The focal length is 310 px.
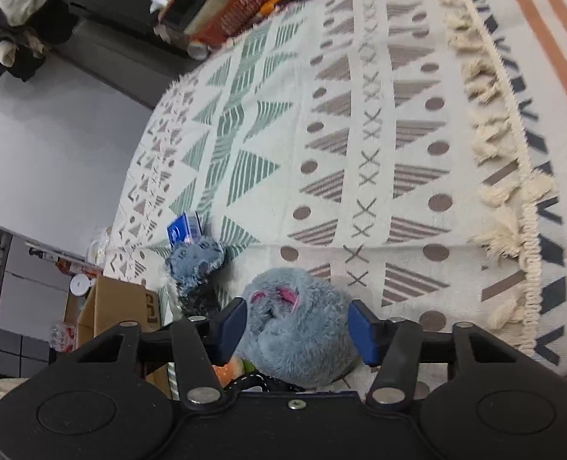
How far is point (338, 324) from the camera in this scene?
17.4cm

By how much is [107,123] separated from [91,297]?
141.3 cm

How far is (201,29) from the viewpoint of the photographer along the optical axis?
524 mm

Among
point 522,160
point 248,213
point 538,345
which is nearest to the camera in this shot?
point 538,345

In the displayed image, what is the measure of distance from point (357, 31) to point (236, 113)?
199mm

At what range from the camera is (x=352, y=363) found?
198 mm

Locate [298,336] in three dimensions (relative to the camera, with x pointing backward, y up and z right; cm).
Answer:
(-17.4, -6.1, 0.9)

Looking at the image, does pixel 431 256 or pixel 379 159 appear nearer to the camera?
pixel 431 256

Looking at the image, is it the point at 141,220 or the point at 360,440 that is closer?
the point at 360,440

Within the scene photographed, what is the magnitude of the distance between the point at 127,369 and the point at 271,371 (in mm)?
132

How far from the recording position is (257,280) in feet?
0.690

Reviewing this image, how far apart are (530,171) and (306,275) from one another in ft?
0.524

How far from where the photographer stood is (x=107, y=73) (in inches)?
53.13

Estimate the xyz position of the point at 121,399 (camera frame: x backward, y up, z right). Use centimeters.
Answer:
(-5.0, -3.4, -3.3)

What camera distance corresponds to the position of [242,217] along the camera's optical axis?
325 millimetres

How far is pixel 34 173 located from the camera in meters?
1.150

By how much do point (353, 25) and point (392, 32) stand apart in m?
0.064

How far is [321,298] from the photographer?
0.178 metres

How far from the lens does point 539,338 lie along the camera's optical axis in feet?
0.378

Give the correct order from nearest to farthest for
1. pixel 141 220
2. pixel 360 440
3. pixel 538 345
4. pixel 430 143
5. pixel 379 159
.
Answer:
pixel 360 440 < pixel 538 345 < pixel 430 143 < pixel 379 159 < pixel 141 220

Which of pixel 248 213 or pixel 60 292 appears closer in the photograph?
pixel 248 213

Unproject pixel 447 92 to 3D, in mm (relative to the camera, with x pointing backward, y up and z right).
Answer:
(-219, 115, 136)

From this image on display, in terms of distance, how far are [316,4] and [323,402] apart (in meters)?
0.495
